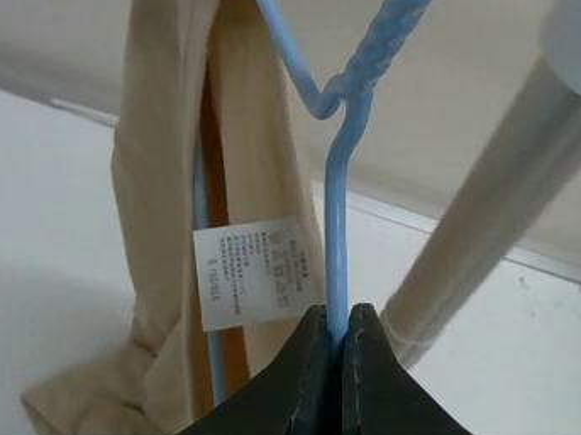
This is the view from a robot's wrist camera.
[request] camera to pixel 568,90 distance pls
A rough figure will do. Don't use digits.
[reply] five inches
[request] Okay, pixel 317,390 versus pixel 285,212: which one's closer to the camera?
[reply] pixel 317,390
[request] Please tell me whether pixel 207,87 or pixel 95,322 is farther from the camera.
[reply] pixel 95,322
[request] Where along the depth axis is pixel 11,232, counting from the camera? A rough figure will do. Don't use digits.
[reply] twenty-seven inches
[request] For this image, is pixel 410,195 less than 14 inches away from the camera? True or false?
[reply] false
[request] Estimate the true distance between pixel 317,390 and pixel 95,322. A rough figure will do. Don't use digits.
[reply] twenty-four inches
